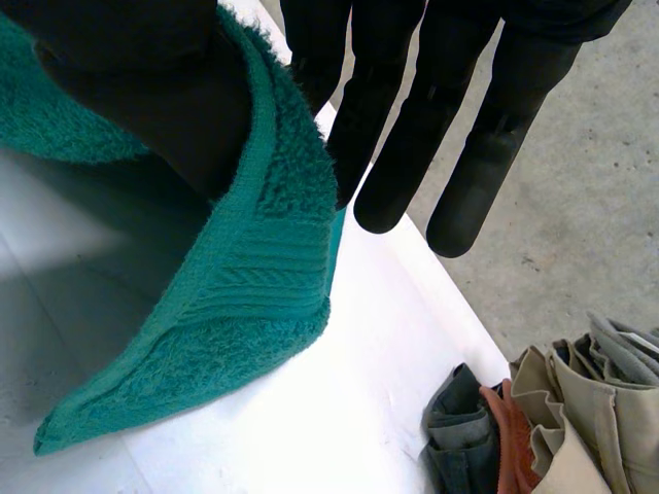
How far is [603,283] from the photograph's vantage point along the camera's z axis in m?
0.548

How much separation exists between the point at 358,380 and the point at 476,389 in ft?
0.482

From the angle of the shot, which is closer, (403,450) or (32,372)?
(32,372)

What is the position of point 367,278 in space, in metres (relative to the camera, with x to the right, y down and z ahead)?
(0.038, 0.032, 0.381)

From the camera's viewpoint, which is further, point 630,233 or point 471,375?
point 630,233

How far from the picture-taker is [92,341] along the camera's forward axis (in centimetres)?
15.6

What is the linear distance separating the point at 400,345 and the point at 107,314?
0.825 feet

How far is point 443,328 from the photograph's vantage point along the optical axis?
1.523 feet

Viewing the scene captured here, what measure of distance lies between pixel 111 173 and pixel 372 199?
15.1 cm

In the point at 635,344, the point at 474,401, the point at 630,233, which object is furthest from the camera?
the point at 630,233

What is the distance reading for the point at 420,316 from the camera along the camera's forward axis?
0.431m

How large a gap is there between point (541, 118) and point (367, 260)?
34.1cm

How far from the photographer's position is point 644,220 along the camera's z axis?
1.695 feet

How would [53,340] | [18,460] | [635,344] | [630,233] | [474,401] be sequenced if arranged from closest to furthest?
[18,460] → [53,340] → [635,344] → [474,401] → [630,233]

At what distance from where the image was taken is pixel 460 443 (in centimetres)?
26.9

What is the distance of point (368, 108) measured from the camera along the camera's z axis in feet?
0.431

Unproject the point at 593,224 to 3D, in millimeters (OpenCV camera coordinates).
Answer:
(360, -25, 540)

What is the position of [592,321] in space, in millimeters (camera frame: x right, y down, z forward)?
(208, 61, 314)

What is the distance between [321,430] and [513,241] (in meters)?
0.465

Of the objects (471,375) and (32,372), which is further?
(471,375)

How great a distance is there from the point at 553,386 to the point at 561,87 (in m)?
0.403

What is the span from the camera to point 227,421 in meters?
0.183

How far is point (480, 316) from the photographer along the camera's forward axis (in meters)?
0.624
